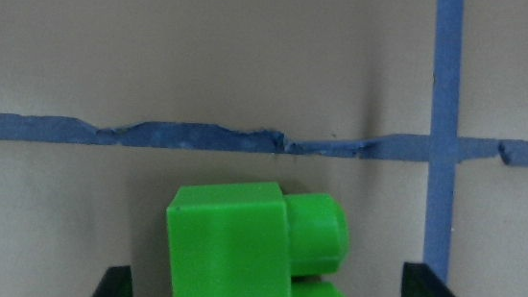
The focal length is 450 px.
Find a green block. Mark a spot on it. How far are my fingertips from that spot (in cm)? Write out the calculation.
Where the fingertips would meet: pixel (264, 275), depth ≈ 16.0 cm
Green block: pixel (241, 238), depth ≈ 14.0 cm
Ahead = object depth - fingertip depth = 14.0 - 16.0 = -2.0 cm
Right of the fingertips ≈ -0.9 cm
Down from the fingertips ≈ -1.9 cm
Total distance = √(ahead² + right² + down²) = √((-2.0)² + (-0.9)² + (-1.9)²) = 2.9 cm
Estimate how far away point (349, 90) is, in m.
0.17
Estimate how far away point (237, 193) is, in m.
0.15
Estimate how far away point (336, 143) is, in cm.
17.2
